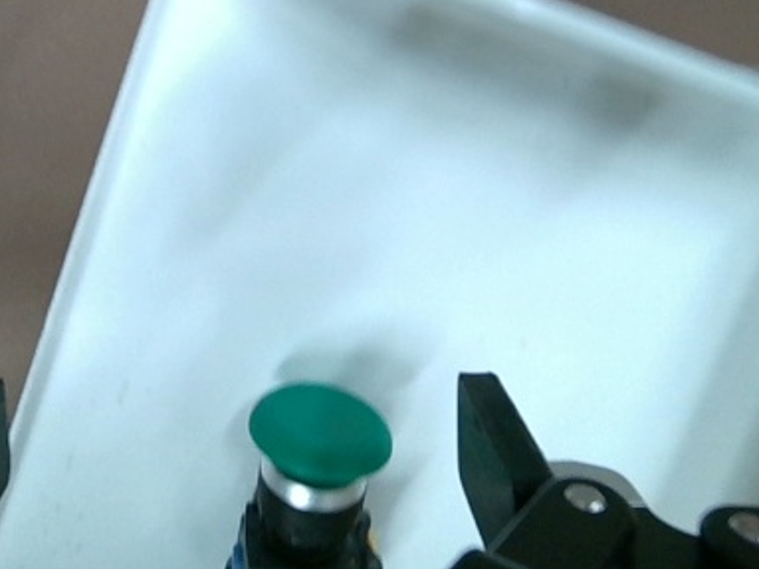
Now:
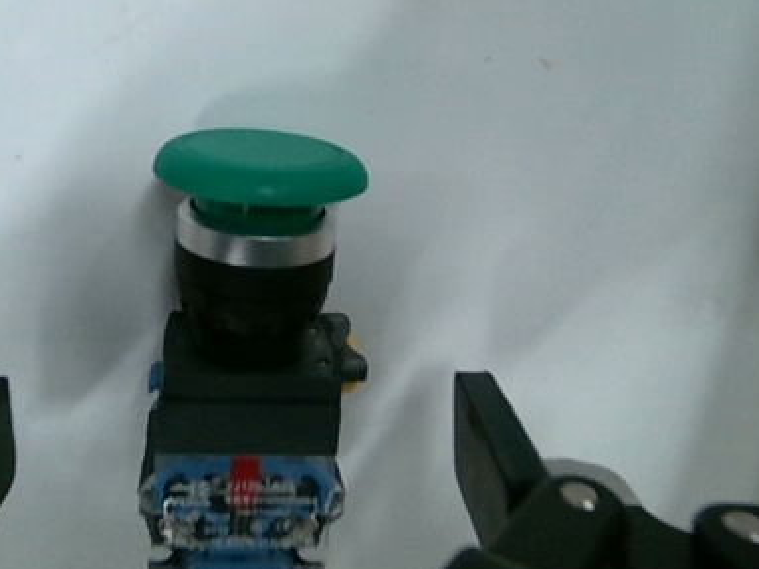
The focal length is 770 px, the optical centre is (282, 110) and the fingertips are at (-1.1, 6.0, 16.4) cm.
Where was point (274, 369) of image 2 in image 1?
[320, 568]
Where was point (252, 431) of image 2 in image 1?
out of view
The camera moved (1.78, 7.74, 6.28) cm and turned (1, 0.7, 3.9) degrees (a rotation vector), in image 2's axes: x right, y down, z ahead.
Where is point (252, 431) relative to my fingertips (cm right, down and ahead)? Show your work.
Match in image 1: out of view, so can't triangulate
Depth ≈ 15.3 cm
Right of the camera = (x - centre x) * depth / focal length = (252 - 282) * 15.3 / 770 = -0.6 cm
Down from the camera = (y - centre y) * depth / focal length = (431 - 110) * 15.3 / 770 = 6.4 cm
From the fingertips = (right, down, depth) - fingertips = (-0.6, 6.4, 15.3) - (-1.1, 6.0, 16.4) = (0.5, 0.4, -1.1) cm
Between the fingers? yes
